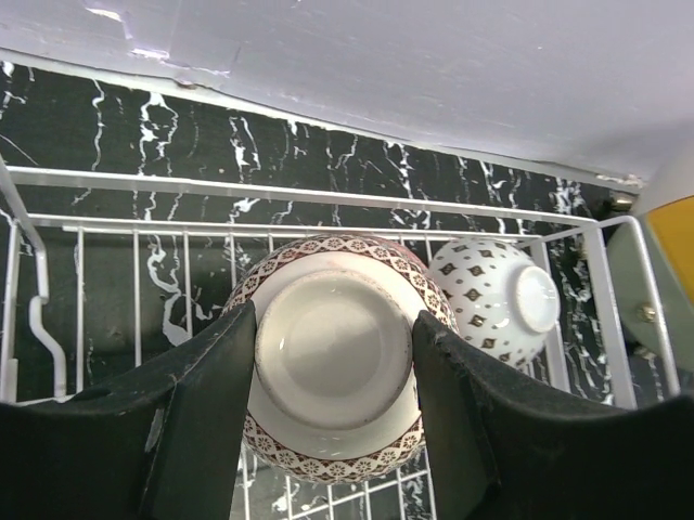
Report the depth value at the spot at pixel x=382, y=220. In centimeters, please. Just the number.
37.9
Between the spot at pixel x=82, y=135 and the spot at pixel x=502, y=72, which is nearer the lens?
spot at pixel x=82, y=135
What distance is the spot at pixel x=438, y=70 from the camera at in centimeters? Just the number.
34.2
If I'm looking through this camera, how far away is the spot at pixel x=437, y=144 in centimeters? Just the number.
43.2
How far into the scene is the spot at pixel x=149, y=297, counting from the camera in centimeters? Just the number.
27.1
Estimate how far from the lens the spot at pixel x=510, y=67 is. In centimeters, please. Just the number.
35.0
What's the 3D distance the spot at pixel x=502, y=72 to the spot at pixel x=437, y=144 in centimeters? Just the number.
9.5
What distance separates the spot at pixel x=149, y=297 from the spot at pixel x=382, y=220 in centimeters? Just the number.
20.2
